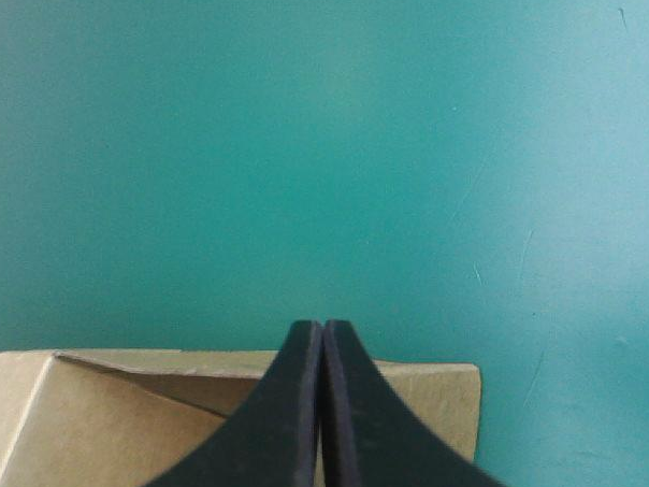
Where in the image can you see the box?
(82, 417)

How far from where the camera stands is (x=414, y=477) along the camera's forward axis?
66 mm

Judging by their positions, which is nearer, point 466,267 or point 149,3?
point 466,267

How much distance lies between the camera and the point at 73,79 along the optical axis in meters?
0.520

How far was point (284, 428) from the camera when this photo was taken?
0.254ft

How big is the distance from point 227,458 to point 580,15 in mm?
303

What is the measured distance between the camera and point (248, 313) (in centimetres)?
37.7

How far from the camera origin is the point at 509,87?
0.301 metres

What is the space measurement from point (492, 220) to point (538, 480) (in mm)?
133

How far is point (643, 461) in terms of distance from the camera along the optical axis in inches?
9.89

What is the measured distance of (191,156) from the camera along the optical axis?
0.425 metres

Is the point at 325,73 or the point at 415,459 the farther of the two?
the point at 325,73

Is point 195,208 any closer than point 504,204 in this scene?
No

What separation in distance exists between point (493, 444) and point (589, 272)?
102 mm

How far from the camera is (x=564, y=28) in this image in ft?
0.948

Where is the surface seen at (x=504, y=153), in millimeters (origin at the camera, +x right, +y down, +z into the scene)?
(101, -51, 299)

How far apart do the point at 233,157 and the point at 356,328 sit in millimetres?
163

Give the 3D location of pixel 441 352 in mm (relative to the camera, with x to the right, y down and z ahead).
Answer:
(66, 61, 306)
